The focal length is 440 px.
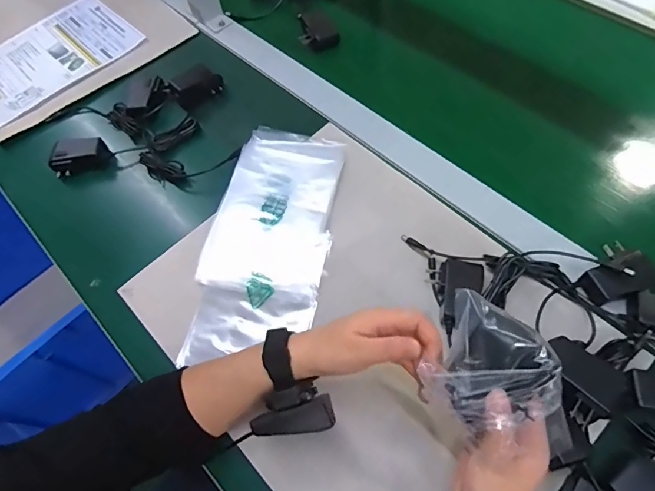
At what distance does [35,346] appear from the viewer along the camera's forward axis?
27.37 inches

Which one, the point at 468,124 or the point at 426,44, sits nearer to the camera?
the point at 468,124

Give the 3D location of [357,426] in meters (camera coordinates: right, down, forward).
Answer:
(0.031, 0.182, 0.444)

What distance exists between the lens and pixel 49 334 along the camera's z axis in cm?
70.2

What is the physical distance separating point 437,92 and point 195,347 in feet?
1.976

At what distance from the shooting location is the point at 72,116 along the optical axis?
0.684 m

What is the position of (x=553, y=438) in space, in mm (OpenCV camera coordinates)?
(170, 145, 331)

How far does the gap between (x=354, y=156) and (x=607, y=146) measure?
1.546ft

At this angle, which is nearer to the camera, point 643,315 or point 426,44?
point 643,315

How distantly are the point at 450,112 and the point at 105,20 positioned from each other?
642mm

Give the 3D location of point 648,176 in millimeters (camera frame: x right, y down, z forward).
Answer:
(512, -109, 697)

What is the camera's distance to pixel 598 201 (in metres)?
0.738

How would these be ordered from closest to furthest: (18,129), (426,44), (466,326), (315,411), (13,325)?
(466,326), (315,411), (18,129), (426,44), (13,325)

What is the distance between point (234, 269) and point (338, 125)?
256 millimetres

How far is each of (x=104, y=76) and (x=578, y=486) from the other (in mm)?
826

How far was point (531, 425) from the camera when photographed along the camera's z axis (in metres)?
0.322

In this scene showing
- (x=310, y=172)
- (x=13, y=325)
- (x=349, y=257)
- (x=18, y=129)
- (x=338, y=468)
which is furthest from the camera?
(x=13, y=325)

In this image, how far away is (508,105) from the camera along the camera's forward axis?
78.0 cm

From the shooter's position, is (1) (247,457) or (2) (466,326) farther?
(1) (247,457)

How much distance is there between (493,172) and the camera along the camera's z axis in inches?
32.33

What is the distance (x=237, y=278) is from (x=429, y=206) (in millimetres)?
242

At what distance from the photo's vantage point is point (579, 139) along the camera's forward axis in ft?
2.487

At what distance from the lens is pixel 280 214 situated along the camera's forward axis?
1.826 ft
